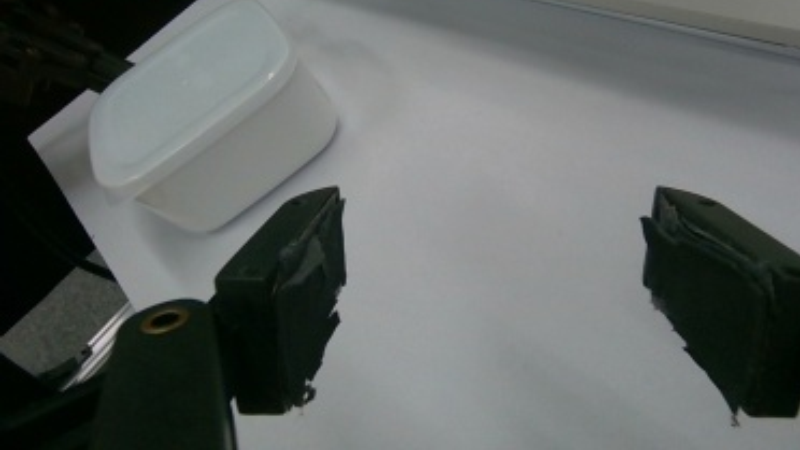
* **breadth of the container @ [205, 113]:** 11 centimetres
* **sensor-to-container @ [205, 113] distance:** 23 centimetres
